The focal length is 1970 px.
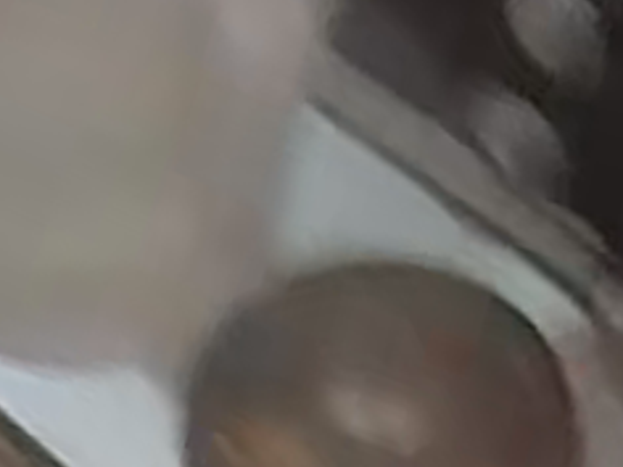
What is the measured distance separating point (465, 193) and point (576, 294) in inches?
2.40

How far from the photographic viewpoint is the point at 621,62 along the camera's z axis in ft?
2.31

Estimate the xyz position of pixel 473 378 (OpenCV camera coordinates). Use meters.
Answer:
(0.059, 0.053, 0.730)

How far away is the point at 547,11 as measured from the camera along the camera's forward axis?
71.1cm

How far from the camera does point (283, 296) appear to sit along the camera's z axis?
0.77m

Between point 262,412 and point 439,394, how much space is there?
0.07 meters

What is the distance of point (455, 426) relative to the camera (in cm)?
72.3

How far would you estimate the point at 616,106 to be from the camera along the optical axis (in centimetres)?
71.5

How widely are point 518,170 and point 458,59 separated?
5.3cm

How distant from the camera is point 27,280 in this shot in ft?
2.52

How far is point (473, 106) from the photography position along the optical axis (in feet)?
2.49

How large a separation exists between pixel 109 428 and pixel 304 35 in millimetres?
231

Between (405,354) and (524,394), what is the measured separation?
48mm

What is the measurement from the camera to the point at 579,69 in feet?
2.35

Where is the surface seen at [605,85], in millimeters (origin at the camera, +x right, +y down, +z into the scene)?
(105, -53, 714)

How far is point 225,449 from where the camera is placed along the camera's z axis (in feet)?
2.42

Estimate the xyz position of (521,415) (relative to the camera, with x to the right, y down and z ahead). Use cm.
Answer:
(7.5, 6.6, 71.6)

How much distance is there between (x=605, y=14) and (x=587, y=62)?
0.02 m
